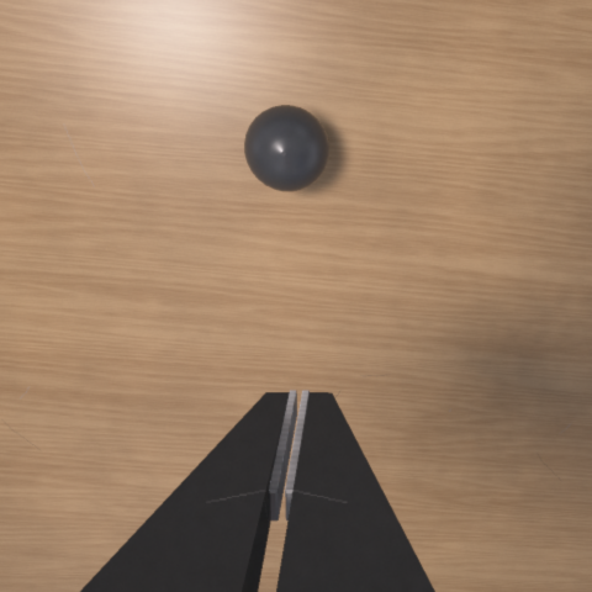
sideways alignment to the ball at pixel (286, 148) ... left 1.9 centimeters
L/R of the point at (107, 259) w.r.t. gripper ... left
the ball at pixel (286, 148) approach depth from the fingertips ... 16.3 centimeters
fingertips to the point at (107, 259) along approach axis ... 20.1 centimeters
